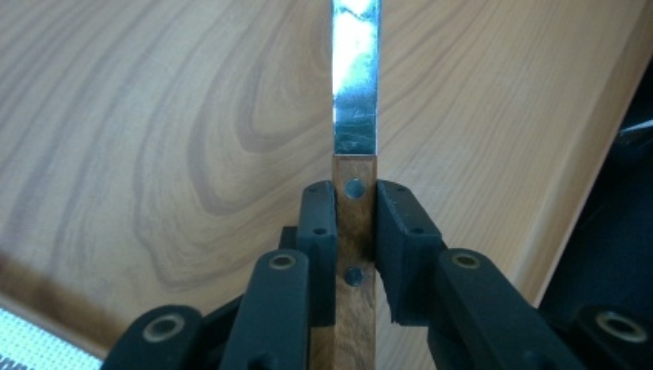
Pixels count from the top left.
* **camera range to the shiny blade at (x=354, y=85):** 3.5in
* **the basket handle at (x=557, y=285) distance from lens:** Basket handle not found
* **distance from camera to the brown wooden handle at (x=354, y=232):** 3.7in
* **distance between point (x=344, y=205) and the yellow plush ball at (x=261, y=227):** Yellow plush ball not visible
